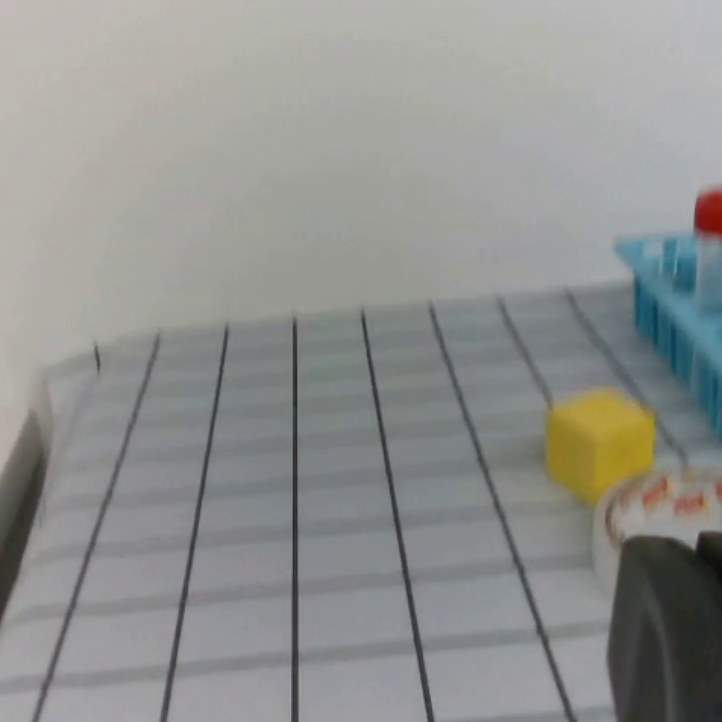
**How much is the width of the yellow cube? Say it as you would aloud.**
fifty-seven millimetres

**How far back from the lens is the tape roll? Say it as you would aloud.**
four hundred thirty-two millimetres

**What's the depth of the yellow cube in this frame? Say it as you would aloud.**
four hundred twenty-seven millimetres

